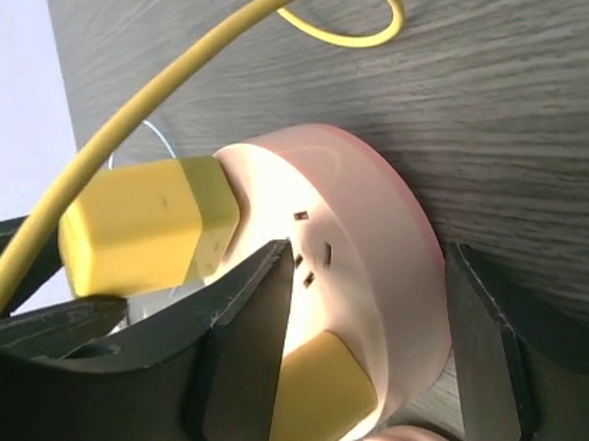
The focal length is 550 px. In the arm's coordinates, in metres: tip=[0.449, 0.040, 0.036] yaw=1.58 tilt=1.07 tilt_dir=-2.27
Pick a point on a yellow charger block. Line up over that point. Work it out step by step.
Yellow charger block: pixel (151, 227)
Where the gripper would land: (366, 252)
Gap right in the image ≈ -0.037 m
Gap up in the image ≈ 0.005 m
Image right, in the arm's axes = (cos(yaw), sin(yaw)) = (cos(1.58), sin(1.58)) = (-0.009, 1.000)
Image up, in the arm's axes = (-sin(yaw), cos(yaw)) = (-1.000, -0.009)
Move = gap right · image right + gap up · image up = -0.037 · (-0.009, 1.000) + 0.005 · (-1.000, -0.009) = (-0.005, -0.037) m
New position = tip + move = (0.449, 0.040) + (-0.005, -0.037) = (0.444, 0.003) m
Length of the move = √((-0.005)² + (-0.037)²) = 0.037 m
Lined up to begin with (within 0.02 m)? 0.037 ≥ 0.02, so no
